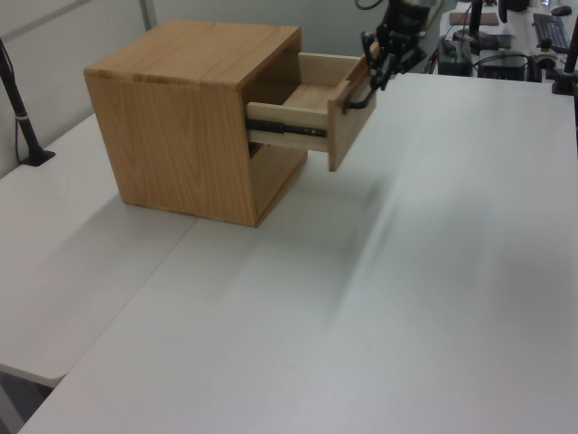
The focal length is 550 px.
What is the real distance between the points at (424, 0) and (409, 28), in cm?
5.5
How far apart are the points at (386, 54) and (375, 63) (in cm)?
3.1
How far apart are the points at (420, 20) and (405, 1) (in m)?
0.044
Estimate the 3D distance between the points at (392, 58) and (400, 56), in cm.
2.7
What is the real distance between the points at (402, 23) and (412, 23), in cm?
1.8
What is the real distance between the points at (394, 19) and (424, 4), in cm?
6.0
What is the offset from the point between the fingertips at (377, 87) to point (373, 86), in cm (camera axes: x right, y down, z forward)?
-0.9, 0.1, -1.3
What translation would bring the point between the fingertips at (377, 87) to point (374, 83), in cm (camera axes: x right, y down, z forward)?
-0.8, -0.3, -1.7
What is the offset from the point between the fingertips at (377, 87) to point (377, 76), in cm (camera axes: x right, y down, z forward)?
-0.3, -1.5, -2.7
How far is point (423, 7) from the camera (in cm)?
98.9
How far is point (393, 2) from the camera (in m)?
0.993
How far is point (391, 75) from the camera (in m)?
1.092
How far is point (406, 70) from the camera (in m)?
1.079
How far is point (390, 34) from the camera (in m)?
1.034
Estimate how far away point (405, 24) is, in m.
0.996
